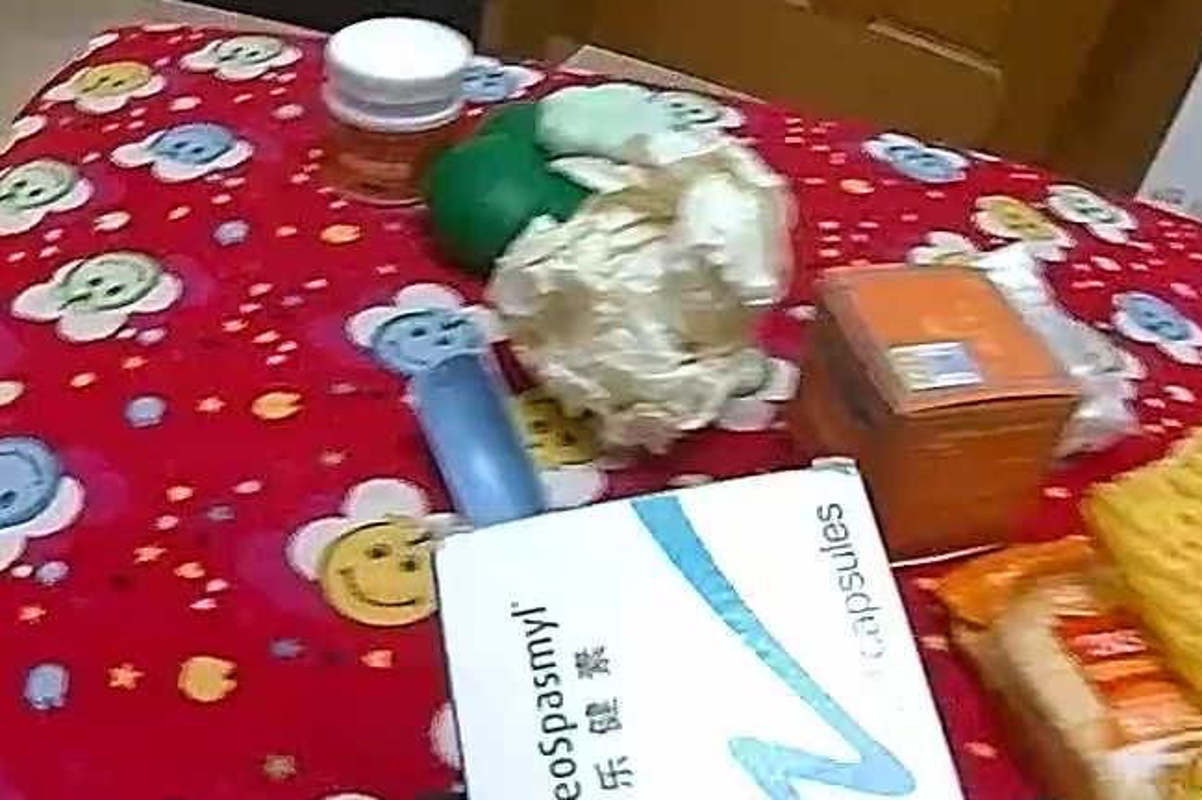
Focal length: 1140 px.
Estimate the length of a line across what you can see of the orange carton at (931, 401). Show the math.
True span ≈ 6.8 cm
Opposite edges: (833, 275), (1023, 521)
Apparent span = sqrt((1023 - 833)^2 + (521 - 275)^2) = 311 px
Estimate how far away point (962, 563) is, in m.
0.25
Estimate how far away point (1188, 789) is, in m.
0.18
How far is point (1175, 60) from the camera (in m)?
1.38
